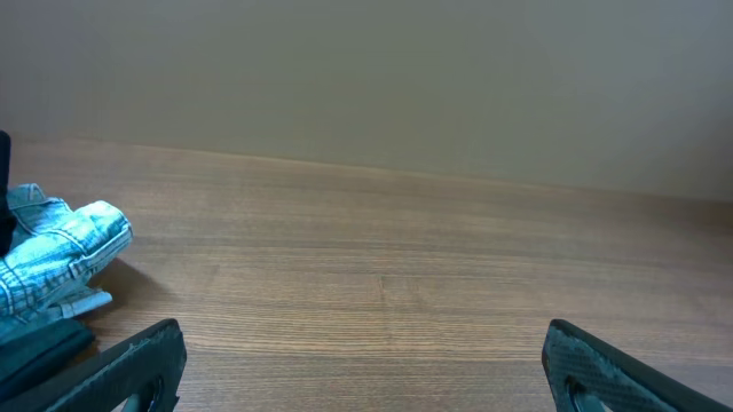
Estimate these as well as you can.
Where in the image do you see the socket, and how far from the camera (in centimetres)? This image doesn't seem to have a socket in it.
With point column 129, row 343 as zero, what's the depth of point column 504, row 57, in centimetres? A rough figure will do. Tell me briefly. Estimated 47 centimeters.
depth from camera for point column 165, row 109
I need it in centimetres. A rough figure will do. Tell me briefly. The depth is 55 centimeters.
